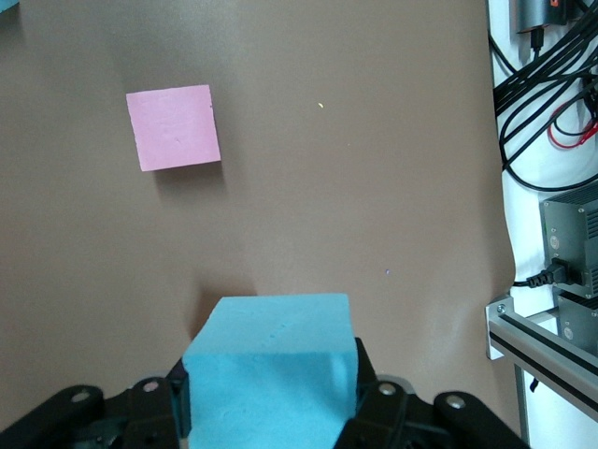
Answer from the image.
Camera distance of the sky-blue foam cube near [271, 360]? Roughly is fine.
It's roughly 0.12 meters from the lens.
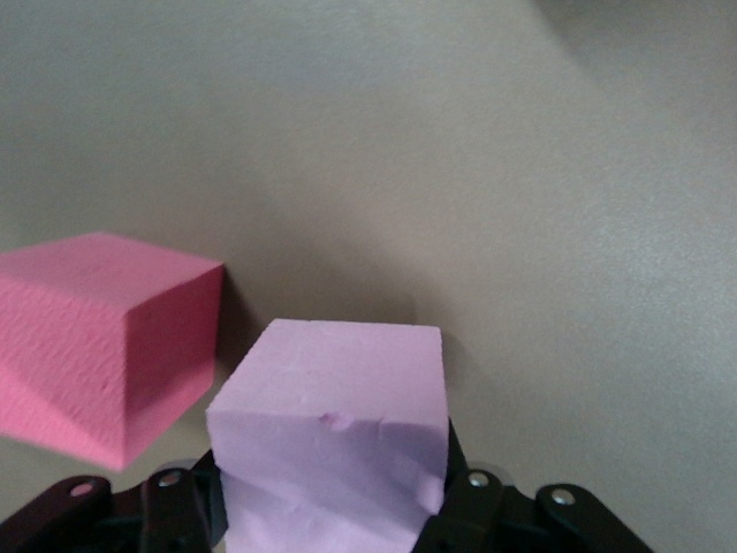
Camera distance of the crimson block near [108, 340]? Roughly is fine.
It's roughly 0.13 meters from the lens.
